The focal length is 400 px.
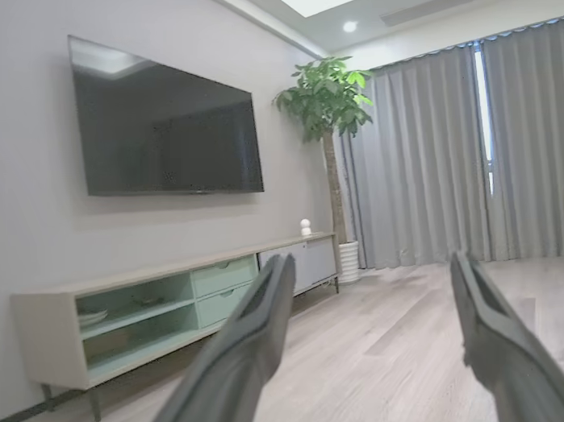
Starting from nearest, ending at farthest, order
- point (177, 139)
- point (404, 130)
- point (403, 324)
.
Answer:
point (403, 324) → point (177, 139) → point (404, 130)

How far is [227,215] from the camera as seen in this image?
108.95 inches

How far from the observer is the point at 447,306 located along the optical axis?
87.21 inches

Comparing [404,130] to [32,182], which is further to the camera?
[404,130]

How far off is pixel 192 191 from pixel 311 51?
2.26 meters

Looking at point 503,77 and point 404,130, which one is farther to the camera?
point 404,130

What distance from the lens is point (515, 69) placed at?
3252 millimetres

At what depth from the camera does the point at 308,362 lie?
1808 millimetres

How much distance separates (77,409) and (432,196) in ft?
10.46

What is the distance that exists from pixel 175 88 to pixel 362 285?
78.16 inches

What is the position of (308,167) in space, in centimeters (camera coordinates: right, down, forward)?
(25.2, -39.1, 365.0)

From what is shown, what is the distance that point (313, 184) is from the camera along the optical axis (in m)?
3.68

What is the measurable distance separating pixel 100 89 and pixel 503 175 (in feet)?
10.27

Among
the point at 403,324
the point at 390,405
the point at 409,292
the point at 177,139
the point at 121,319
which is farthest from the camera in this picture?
the point at 409,292

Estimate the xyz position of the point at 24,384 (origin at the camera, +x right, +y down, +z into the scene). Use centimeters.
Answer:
(-102.8, 70.8, 176.9)

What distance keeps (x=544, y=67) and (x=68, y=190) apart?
360.7 centimetres

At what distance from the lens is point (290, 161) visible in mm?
3430

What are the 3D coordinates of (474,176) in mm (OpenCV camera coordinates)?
(1812, -337, 3485)

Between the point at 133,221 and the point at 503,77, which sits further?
the point at 503,77

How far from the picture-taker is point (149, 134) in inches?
88.88

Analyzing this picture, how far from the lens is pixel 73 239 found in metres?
2.00

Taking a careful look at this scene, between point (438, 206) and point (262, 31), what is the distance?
7.239 ft

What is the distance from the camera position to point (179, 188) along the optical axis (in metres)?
2.36
